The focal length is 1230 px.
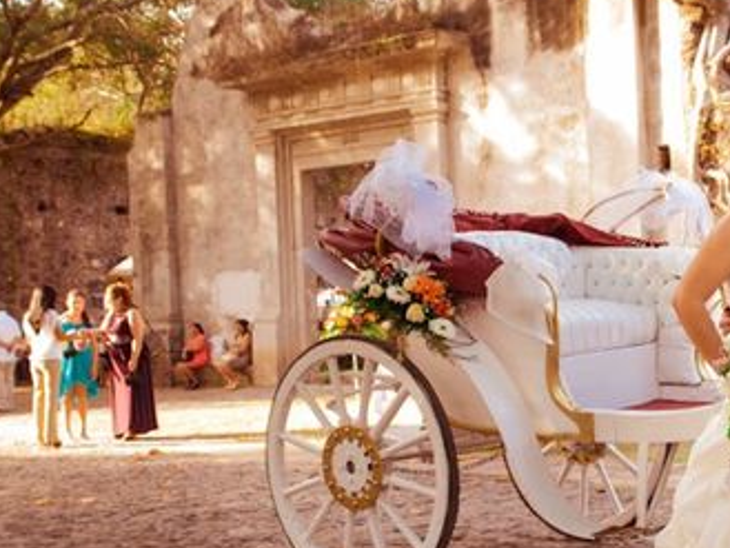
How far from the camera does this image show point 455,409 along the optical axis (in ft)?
16.8

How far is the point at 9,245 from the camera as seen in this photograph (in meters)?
24.9

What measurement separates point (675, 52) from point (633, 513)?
862 cm

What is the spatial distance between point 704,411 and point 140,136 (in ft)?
52.7

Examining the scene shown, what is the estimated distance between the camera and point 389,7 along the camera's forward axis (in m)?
15.4

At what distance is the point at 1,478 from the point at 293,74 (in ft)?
26.0

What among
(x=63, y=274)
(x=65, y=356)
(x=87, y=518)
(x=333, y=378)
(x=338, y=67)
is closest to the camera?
(x=333, y=378)

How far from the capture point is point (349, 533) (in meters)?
5.05

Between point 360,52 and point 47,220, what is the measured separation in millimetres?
12072

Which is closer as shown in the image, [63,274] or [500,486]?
[500,486]

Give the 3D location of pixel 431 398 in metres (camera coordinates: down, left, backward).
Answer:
(0.49, -0.26, -4.86)

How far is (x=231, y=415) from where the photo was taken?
13842mm

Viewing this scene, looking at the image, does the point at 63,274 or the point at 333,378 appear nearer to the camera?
the point at 333,378

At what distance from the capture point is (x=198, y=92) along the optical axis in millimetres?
18457

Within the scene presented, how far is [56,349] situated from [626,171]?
20.3 ft

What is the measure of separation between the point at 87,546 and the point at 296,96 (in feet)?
35.5

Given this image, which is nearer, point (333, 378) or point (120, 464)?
point (333, 378)

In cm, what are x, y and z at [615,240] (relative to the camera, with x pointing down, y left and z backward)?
(-16, -122, -590)

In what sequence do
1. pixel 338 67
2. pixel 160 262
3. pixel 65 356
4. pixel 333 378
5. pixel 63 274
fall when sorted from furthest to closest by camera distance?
pixel 63 274, pixel 160 262, pixel 338 67, pixel 65 356, pixel 333 378

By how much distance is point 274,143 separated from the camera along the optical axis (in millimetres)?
17214

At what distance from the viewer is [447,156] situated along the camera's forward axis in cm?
1506

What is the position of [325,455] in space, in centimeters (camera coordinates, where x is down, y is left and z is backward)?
(76, 16, -517)

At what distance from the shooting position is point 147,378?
12.4m
